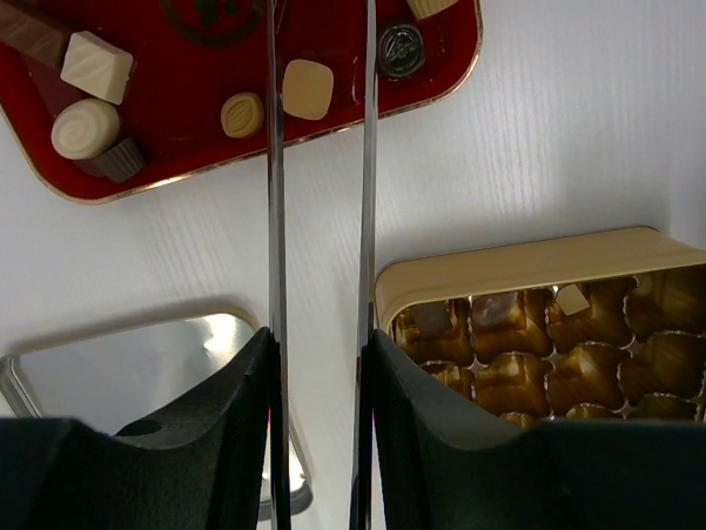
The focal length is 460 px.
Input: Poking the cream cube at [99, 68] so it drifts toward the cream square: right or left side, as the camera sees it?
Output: Left
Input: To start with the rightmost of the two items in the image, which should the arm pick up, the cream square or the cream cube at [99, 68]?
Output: The cream square
